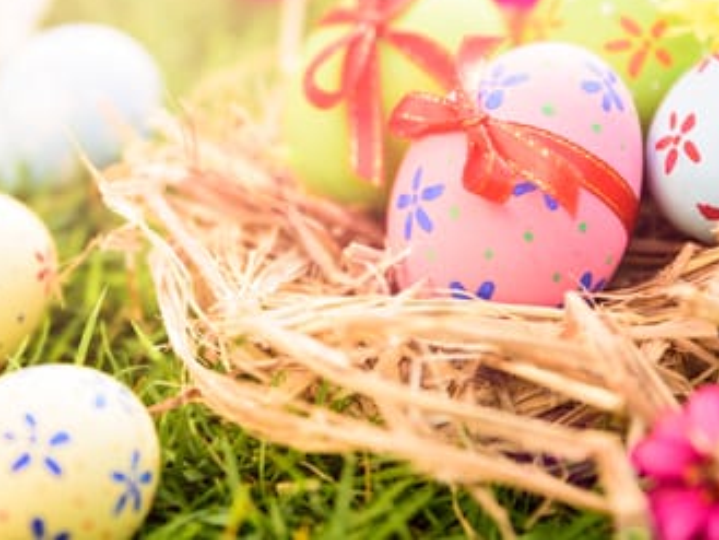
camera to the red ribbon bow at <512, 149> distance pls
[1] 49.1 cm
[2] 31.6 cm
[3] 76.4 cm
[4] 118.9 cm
[2]
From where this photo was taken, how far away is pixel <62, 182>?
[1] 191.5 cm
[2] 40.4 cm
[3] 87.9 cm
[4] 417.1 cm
[2]
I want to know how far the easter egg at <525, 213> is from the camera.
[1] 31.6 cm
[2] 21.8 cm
[1]
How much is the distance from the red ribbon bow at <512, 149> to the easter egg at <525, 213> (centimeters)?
1.3 cm
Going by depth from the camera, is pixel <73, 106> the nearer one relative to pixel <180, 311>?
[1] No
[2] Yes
[1]
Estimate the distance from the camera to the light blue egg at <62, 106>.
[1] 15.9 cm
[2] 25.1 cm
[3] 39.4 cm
[3]
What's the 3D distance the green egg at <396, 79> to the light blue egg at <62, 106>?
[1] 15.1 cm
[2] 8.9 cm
[2]
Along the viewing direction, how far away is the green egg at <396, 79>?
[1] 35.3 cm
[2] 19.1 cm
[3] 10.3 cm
[1]
